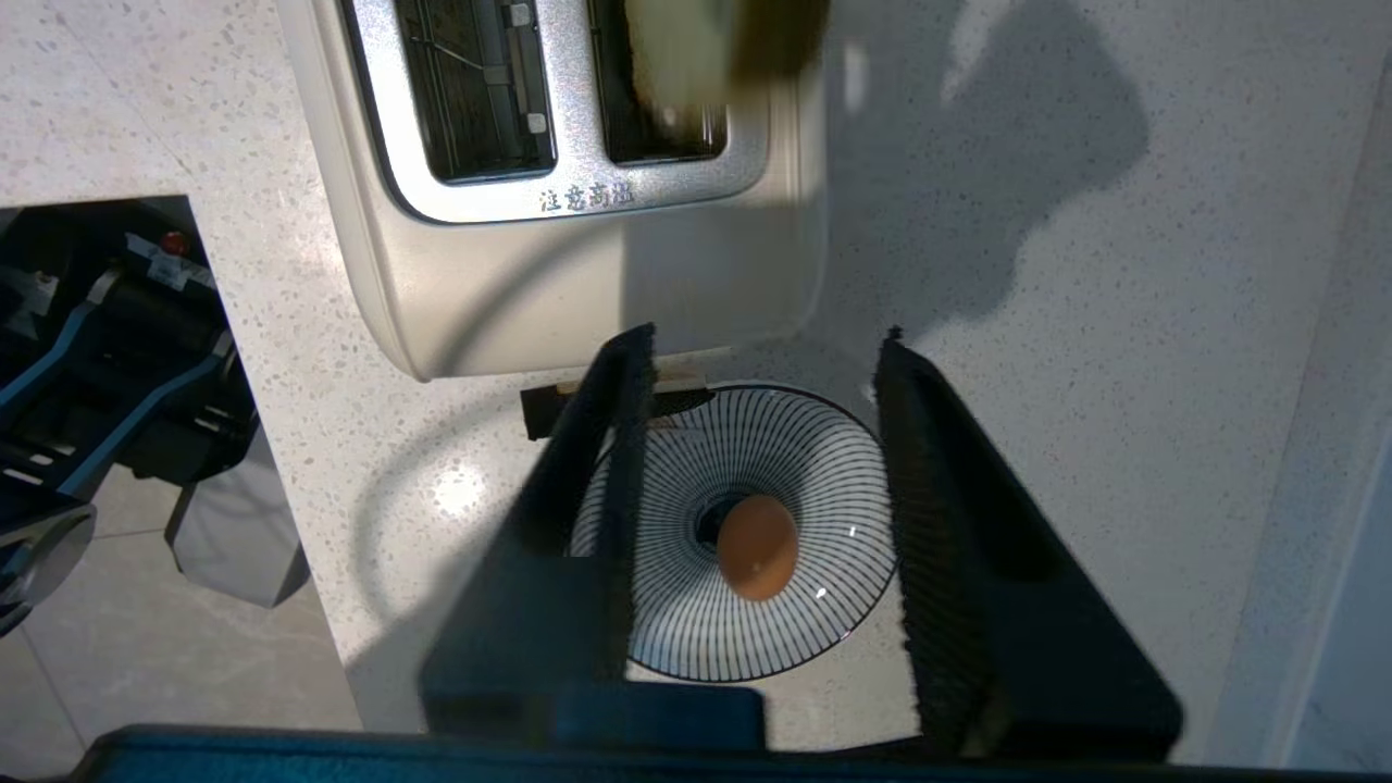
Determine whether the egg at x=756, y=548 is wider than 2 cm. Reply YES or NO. YES
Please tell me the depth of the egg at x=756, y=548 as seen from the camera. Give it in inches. 13.5 in
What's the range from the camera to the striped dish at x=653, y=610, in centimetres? 37.8 cm
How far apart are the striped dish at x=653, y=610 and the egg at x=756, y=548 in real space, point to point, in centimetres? 7.6 cm
